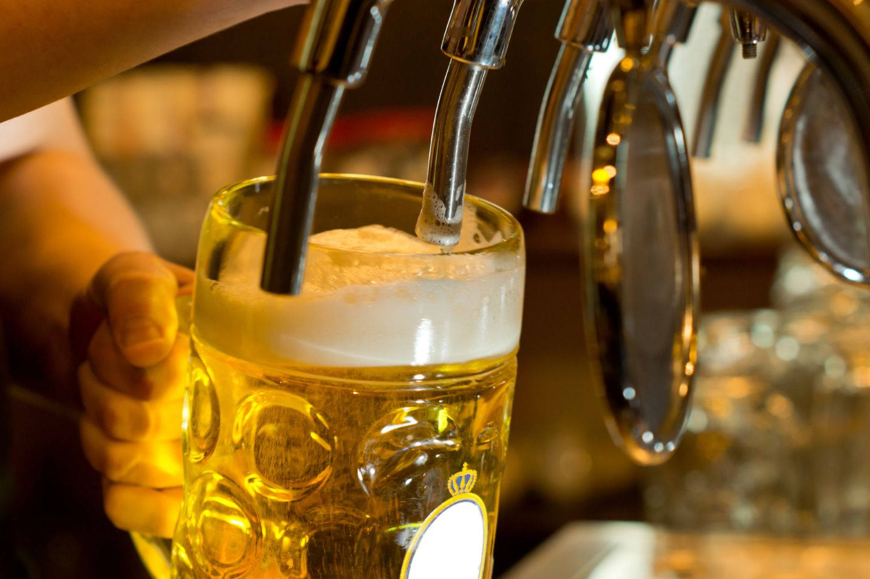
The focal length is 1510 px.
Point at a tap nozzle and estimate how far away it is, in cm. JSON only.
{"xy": [461, 101], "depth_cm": 43.2}
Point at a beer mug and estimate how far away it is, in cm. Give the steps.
Location: (347, 393)
Edges: (292, 576), (408, 184)
Size in pixels = sqrt((408 - 292)^2 + (576 - 184)^2) = 409 px
Real size ≈ 13.0 cm
Distance = focal length * real size / size in pixels = 1510 * 13.0 / 409 = 48.0 cm
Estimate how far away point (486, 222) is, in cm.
51.6
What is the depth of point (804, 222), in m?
0.598
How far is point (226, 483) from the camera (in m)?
0.493
